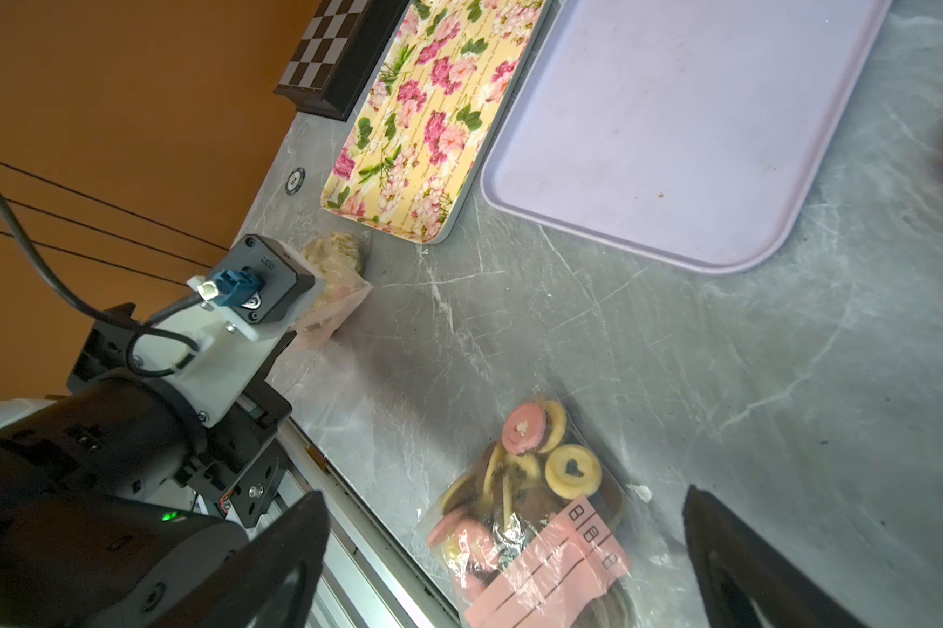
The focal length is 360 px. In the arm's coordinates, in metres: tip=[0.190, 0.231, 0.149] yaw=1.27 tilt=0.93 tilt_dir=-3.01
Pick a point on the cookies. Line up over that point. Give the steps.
Cookies: at (571, 469)
Where the gripper would land: (627, 478)
Gap right in the picture ≈ -0.025 m
Gap up in the picture ≈ 0.005 m
Picture right, in the arm's axes = (cos(yaw), sin(yaw)) = (cos(1.27), sin(1.27)) = (0.296, 0.955)
Picture up, in the arm's axes = (-sin(yaw), cos(yaw)) = (-0.955, 0.296)
Move = gap right * picture right + gap up * picture up = -0.025 * (0.296, 0.955) + 0.005 * (-0.955, 0.296) = (-0.012, -0.022) m
Goal = tip + move = (0.190, 0.231) + (-0.012, -0.022) = (0.178, 0.209) m
Length of the move = sqrt((-0.012)^2 + (-0.022)^2) = 0.025 m
Lined up before moving (within 0.02 m)? 0.025 >= 0.02, so no
